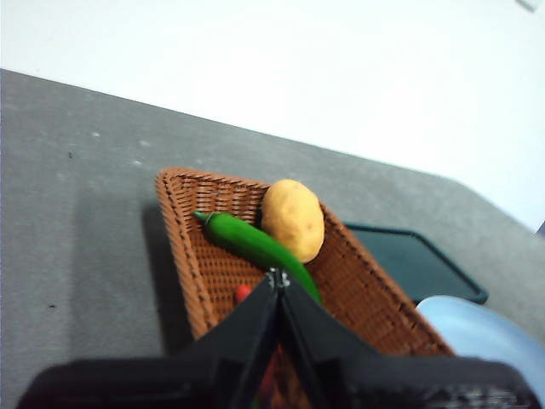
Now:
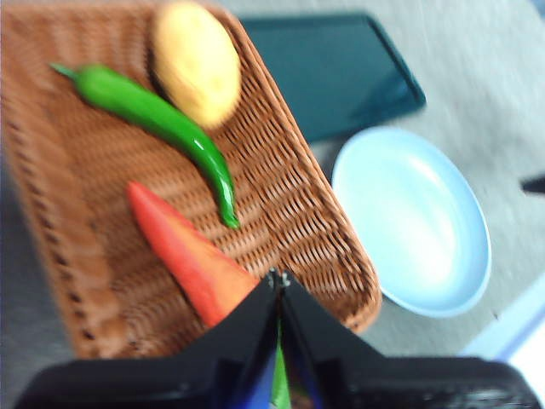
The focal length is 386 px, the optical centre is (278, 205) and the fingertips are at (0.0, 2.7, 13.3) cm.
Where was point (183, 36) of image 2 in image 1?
[287, 193]
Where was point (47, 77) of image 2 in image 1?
[187, 218]
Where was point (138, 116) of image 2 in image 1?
[249, 243]
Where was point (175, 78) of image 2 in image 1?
[279, 220]
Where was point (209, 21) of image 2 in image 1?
[304, 189]
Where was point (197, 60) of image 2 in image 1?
[295, 207]
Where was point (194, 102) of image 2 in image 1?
[292, 236]
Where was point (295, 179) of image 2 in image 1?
[377, 299]
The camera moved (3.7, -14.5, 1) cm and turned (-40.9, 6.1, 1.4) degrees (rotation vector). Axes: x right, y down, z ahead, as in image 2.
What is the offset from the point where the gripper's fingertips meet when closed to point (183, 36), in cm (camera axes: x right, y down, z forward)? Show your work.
Match in image 1: (287, 193)
Lens distortion: small
Corrected for the turn = (287, 193) rotated by (40.9, -6.1, -1.4) degrees = (235, -152)
Shift in y = -152 − 36 = -188 px
Pixels from centre = -152 − 205 = -357 px
Depth = (focal length × move down − pixels from centre × move ahead) ÷ shift = (386 × (-14.5) − (-357) × 1) ÷ (-188) = (-5597 − (-357)) ÷ (-188) = -5240 ÷ (-188) = 27.9 cm
Right of the camera = (x − centre x) × depth ÷ focal length = (183 − 278) × 27.9 ÷ 386 = -6.9 cm
Down from the camera = (y − centre y) × depth ÷ focal length = (36 − 205) × 27.9 ÷ 386 = -12.2 cm
From the fingertips = (right, down, depth) − fingertips = (-6.9, -12.2, 27.9) − (0.0, 2.7, 13.3) = (-6.9, -14.9, 14.6) cm
Between the fingers? no
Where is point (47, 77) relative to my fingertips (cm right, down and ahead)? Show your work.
Match in image 1: (187, 218)
Lens distortion: small
Corrected for the turn = (187, 218) rotated by (40.9, -6.1, -1.4) degrees = (103, -110)
Shift in y = -110 − 77 = -187 px
Pixels from centre = -110 − 205 = -315 px
Depth = (focal length × move down − pixels from centre × move ahead) ÷ shift = (386 × (-14.5) − (-315) × 1) ÷ (-187) = (-5597 − (-315)) ÷ (-187) = -5282 ÷ (-187) = 28.2 cm
Right of the camera = (x − centre x) × depth ÷ focal length = (47 − 278) × 28.2 ÷ 386 = -16.9 cm
Down from the camera = (y − centre y) × depth ÷ focal length = (77 − 205) × 28.2 ÷ 386 = -9.4 cm
From the fingertips = (right, down, depth) − fingertips = (-16.9, -9.4, 28.2) − (0.0, 2.7, 13.3) = (-16.9, -12.1, 14.9) cm
Between the fingers? no
